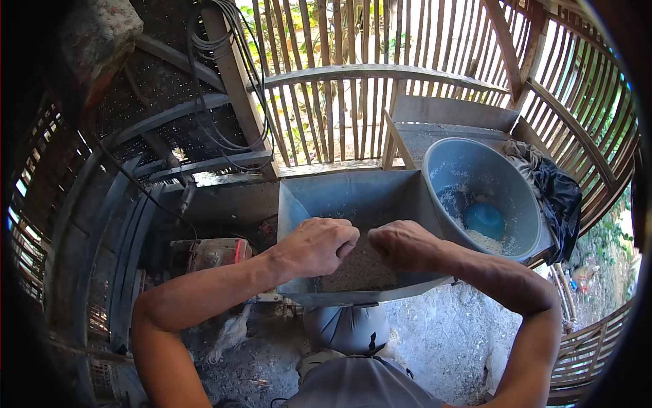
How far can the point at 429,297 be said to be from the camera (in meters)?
1.161

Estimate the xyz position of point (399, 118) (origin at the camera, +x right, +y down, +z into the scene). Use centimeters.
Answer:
(36.2, -41.4, 94.2)

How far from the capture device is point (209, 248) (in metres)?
0.797

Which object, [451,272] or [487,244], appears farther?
[487,244]

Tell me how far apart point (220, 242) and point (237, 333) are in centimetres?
52.3

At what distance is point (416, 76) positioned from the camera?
0.761 metres

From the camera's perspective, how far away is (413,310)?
1128 mm

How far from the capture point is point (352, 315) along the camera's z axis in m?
0.732

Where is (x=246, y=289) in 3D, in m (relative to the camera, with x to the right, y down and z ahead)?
(-0.095, 0.104, 0.217)

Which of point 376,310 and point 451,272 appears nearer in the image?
point 451,272

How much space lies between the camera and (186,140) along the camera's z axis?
3.162 feet

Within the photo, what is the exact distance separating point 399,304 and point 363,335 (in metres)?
0.561

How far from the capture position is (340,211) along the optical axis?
0.467 metres

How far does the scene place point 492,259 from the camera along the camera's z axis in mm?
217

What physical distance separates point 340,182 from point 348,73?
57.6 centimetres

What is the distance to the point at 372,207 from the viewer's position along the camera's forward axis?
0.462 meters

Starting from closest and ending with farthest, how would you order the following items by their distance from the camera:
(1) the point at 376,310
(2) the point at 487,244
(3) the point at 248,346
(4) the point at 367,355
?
(4) the point at 367,355 → (2) the point at 487,244 → (1) the point at 376,310 → (3) the point at 248,346

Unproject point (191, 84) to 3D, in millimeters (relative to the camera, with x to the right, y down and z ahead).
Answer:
(-627, -541, 701)

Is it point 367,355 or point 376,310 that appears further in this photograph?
point 376,310

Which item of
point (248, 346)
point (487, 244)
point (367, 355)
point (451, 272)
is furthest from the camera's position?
point (248, 346)

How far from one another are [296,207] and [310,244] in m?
0.177

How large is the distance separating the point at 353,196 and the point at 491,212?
0.509m

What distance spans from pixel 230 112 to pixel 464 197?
1.130 meters
